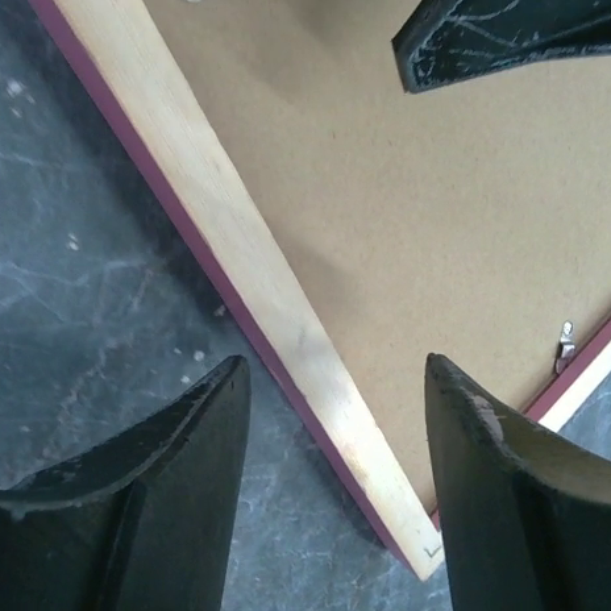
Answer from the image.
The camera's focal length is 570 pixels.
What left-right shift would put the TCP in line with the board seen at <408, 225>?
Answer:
2.3 cm right.
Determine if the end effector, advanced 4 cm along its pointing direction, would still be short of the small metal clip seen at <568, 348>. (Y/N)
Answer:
Y.
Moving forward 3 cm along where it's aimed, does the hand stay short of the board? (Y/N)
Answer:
Y.
